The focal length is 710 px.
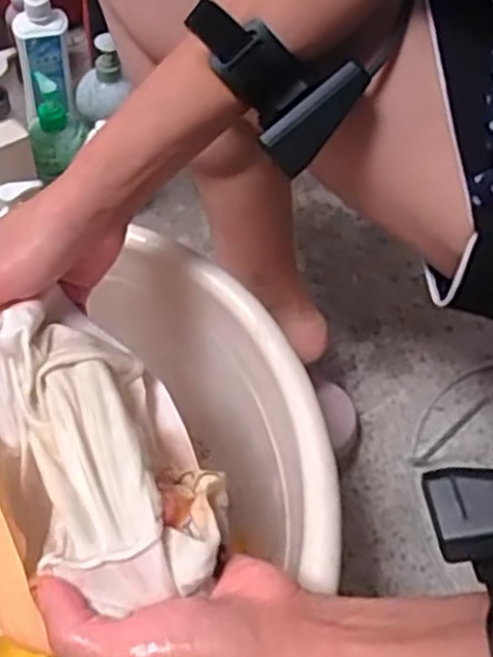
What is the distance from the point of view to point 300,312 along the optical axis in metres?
0.64

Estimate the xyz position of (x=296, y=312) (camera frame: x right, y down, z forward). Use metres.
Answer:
(0.039, -0.019, 0.636)

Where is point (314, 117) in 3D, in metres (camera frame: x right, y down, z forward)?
(0.038, -0.116, 0.388)

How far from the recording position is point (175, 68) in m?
0.36

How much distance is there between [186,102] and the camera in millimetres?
362

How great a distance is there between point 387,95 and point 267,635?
0.911 feet

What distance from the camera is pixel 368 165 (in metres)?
0.45

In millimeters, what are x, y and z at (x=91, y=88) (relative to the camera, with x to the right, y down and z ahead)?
(-185, -288, 810)

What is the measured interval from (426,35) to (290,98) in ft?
0.30

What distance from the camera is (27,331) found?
14.45 inches

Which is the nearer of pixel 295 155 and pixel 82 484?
pixel 82 484

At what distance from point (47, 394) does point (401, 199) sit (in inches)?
9.51

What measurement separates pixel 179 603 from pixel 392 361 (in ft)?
1.66

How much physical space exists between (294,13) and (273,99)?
0.156ft

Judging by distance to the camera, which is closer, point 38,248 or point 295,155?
point 38,248

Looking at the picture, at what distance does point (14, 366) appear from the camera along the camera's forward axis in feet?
1.24

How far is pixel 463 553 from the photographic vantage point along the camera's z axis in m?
0.32

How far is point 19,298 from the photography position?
1.224 feet

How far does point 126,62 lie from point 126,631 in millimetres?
335

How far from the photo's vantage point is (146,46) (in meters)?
0.43
